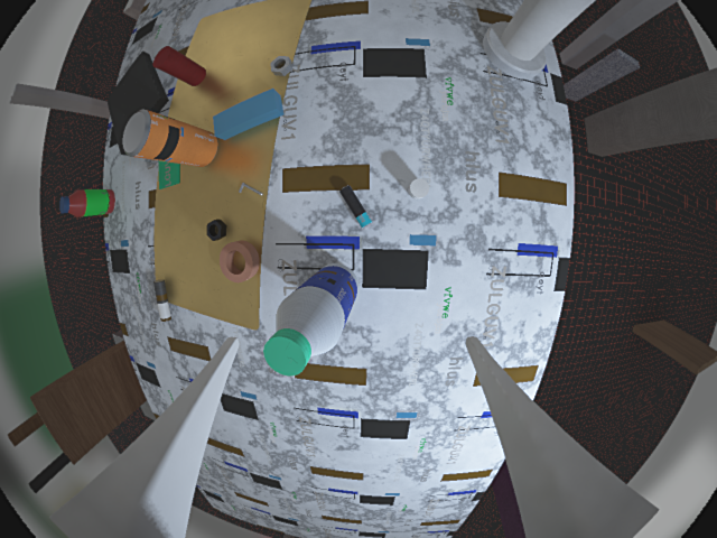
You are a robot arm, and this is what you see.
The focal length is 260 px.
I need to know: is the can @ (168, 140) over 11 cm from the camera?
yes
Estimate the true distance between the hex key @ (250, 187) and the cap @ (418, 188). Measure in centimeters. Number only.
20.8
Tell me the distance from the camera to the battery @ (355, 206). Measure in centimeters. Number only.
28.6
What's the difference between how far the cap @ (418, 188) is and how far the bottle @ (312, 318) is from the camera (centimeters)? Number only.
7.4
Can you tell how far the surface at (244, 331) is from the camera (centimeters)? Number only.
35.7
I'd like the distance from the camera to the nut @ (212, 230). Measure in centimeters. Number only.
32.1
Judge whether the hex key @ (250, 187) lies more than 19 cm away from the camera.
yes
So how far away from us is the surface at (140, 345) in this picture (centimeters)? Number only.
41.1
